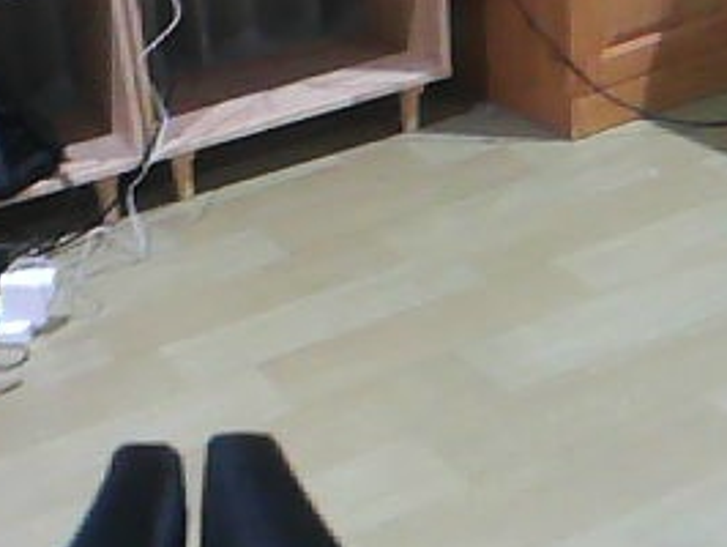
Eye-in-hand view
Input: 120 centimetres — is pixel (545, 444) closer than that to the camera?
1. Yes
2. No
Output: 2
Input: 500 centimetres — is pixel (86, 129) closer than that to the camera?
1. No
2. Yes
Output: 2
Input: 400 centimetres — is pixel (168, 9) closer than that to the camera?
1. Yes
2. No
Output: 1
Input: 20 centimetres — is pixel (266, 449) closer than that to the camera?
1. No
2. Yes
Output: 2
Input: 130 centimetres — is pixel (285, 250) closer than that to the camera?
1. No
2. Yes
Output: 1
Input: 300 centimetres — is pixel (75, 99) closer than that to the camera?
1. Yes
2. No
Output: 1
